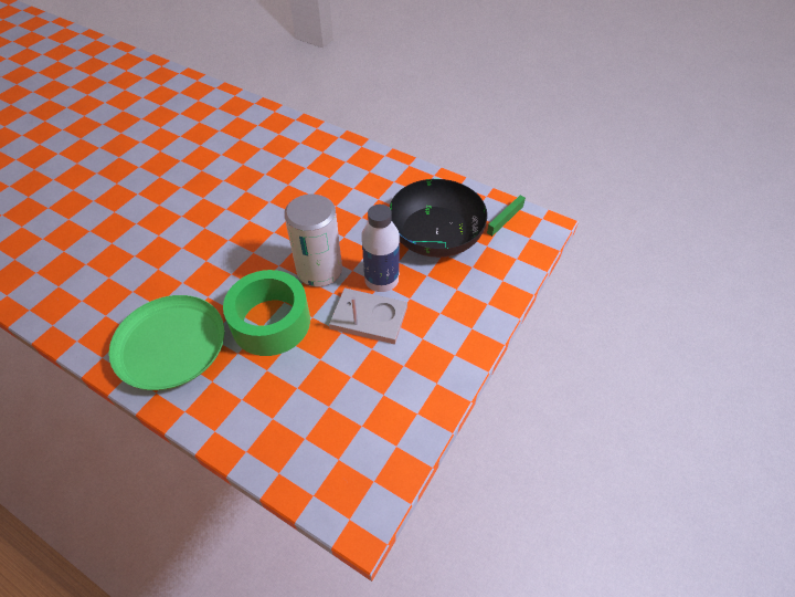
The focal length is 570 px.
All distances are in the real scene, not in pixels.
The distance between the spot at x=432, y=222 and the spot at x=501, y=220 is 106 mm.
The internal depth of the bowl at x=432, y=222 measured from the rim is 39 mm.
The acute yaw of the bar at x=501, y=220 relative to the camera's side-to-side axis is 49°.
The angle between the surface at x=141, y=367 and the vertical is 90°.
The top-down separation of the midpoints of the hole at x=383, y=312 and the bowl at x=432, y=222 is 177 mm.
